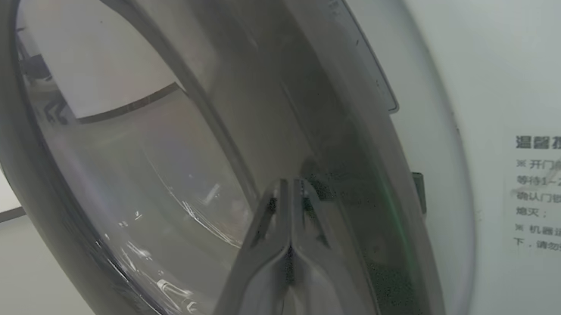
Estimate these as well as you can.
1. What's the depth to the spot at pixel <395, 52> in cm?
Estimated at 15.4 cm.
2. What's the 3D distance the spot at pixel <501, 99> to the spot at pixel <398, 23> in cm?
About 4.9 cm apart.
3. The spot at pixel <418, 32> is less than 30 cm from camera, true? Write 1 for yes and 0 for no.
1
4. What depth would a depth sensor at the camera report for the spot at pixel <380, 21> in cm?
The spot at pixel <380, 21> sits about 15.2 cm away.
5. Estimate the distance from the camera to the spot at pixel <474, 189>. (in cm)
15.9 cm or so.
